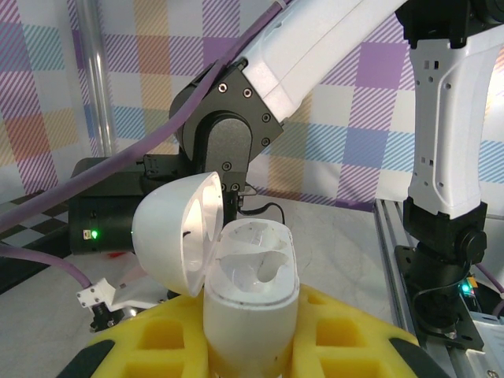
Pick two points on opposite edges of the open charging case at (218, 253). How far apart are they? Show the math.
Physical span ≈ 4.5 cm
Edge pixels: (167, 183), (288, 347)
Span in pixels = √((288 − 167)² + (347 − 183)²) = 204 px
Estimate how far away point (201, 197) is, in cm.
7.7
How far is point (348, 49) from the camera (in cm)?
22.2
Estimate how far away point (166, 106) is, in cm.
80.1
